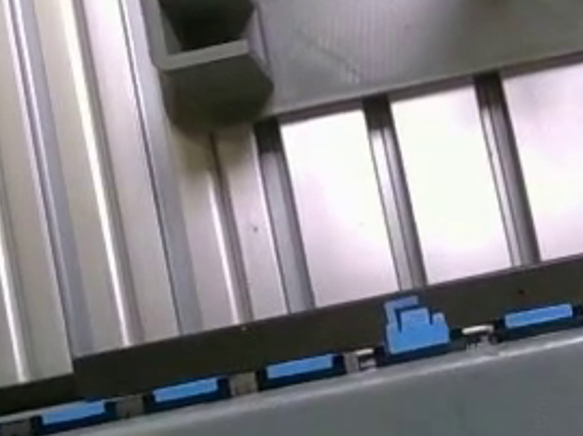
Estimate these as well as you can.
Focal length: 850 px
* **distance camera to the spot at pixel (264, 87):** 29.4 centimetres
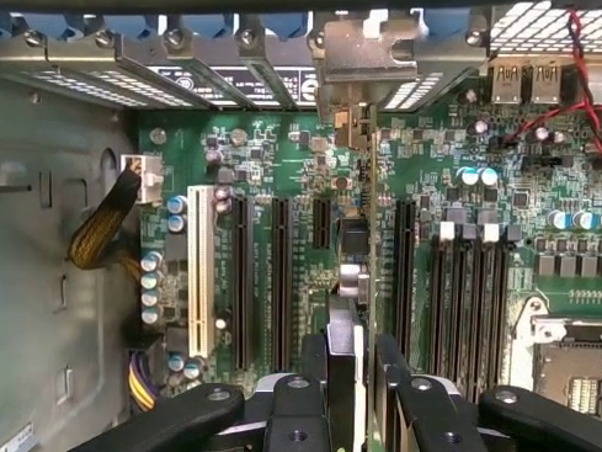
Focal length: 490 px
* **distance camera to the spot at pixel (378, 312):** 24.7 centimetres
